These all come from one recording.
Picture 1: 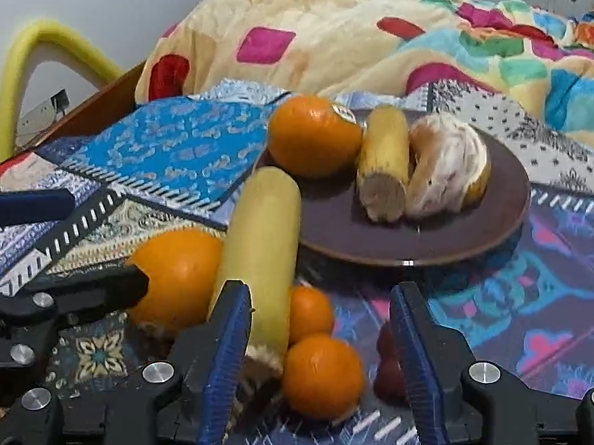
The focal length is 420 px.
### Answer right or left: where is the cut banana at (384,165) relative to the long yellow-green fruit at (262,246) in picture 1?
right

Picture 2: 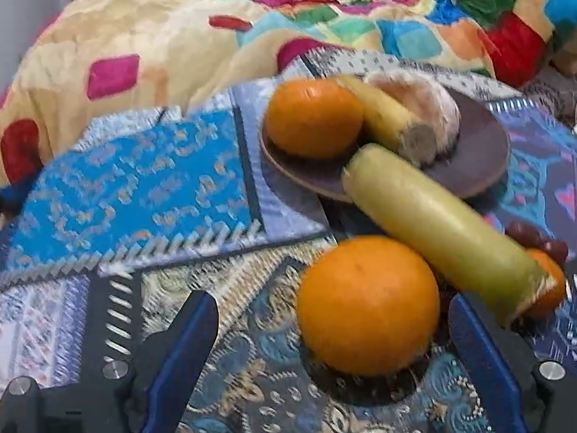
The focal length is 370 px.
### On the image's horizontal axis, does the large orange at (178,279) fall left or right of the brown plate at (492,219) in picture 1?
left

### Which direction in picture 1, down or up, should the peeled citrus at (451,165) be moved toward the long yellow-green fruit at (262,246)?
down

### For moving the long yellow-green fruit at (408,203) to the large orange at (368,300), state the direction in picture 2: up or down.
down

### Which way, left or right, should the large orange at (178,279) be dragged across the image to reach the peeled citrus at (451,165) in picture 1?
right

